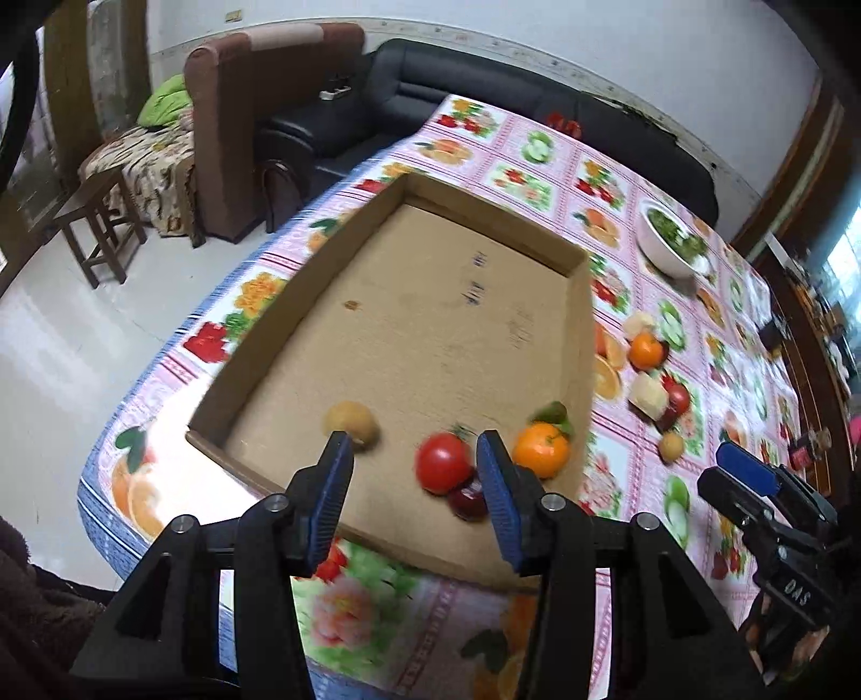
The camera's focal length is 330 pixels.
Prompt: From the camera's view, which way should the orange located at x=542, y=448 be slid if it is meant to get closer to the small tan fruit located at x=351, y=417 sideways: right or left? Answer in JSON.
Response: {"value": "left"}

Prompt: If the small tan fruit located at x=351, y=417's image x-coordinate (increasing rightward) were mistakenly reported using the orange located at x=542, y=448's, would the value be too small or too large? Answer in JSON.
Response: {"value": "too large"}

